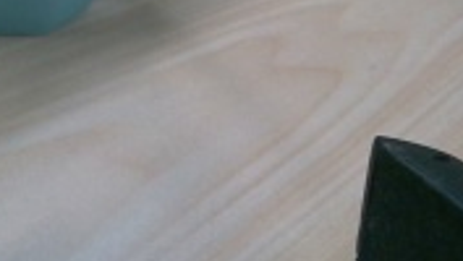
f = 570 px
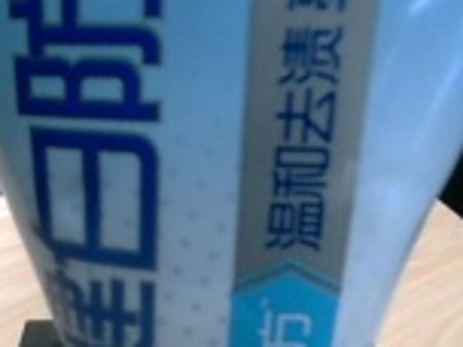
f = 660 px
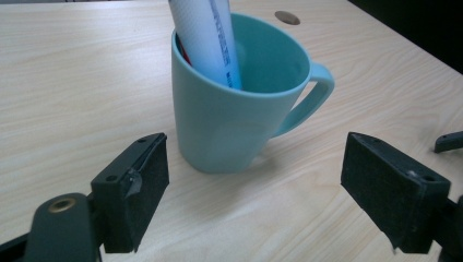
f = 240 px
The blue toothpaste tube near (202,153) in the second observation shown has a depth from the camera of 52 millimeters.
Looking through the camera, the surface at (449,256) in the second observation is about 576 millimeters away.
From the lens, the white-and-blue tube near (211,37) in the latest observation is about 132 millimeters away.
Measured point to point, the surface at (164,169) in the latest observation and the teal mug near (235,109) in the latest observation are 51 millimeters apart.
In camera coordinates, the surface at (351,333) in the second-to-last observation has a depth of 62 millimeters.
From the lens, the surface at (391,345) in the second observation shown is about 466 millimeters away.
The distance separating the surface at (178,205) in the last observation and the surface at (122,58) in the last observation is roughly 182 millimeters.
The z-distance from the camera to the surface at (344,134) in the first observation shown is 187 millimeters.
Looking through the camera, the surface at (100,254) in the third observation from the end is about 132 millimeters away.
